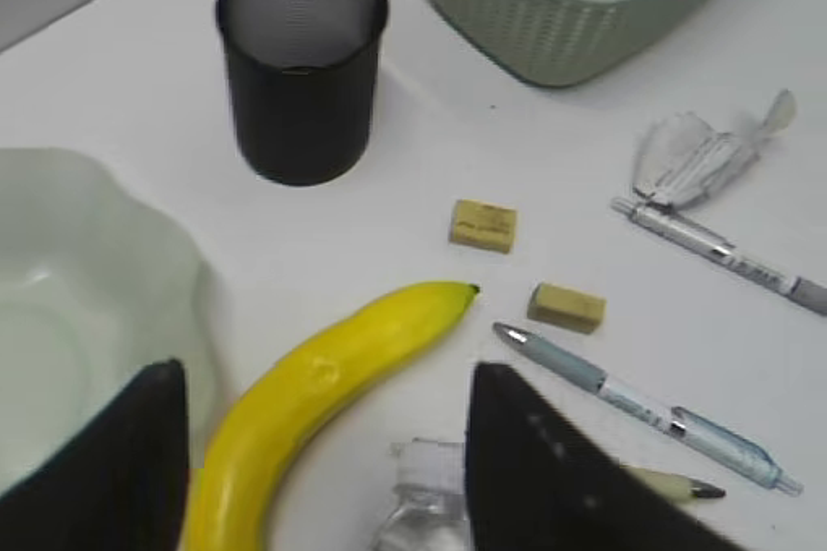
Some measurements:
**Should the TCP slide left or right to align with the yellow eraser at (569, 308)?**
Right

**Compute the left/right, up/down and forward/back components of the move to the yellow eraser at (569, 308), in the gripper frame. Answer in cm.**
12.1 cm to the right, 10.8 cm down, 24.2 cm forward

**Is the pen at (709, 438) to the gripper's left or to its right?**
Right

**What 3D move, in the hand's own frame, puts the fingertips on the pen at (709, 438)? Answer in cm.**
17.9 cm to the right, 15.6 cm down, 20.7 cm forward

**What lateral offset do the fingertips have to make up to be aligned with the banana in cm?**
0.9 cm to the right

